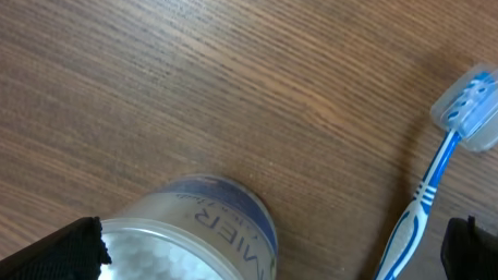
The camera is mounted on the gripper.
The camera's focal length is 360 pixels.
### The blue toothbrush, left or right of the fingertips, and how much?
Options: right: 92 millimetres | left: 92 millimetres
right: 92 millimetres

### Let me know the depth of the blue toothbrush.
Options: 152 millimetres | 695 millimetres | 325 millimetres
152 millimetres

